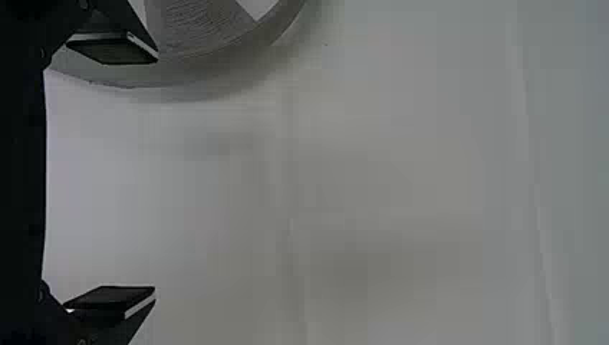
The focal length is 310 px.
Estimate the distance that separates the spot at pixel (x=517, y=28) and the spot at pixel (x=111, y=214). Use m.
Approximately 0.458 meters.
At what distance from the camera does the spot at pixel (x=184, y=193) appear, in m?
Approximately 0.249 meters.
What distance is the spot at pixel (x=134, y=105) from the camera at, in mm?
Approximately 244 millimeters.
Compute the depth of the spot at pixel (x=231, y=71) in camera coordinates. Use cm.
Approximately 26.5 centimeters.
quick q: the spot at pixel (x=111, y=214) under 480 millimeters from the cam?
Yes.
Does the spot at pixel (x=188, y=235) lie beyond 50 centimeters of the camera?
No.
